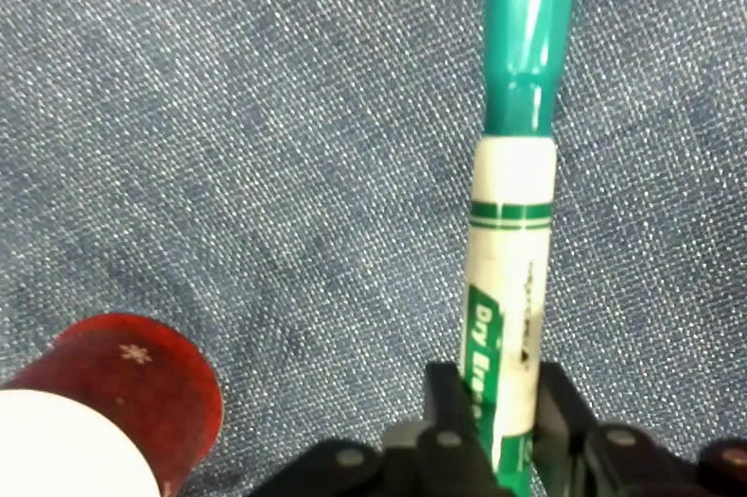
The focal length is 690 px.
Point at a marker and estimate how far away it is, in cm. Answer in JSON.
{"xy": [517, 294], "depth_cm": 15.0}
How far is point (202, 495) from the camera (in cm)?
35.2
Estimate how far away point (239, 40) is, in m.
0.282
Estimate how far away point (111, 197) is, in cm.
30.7
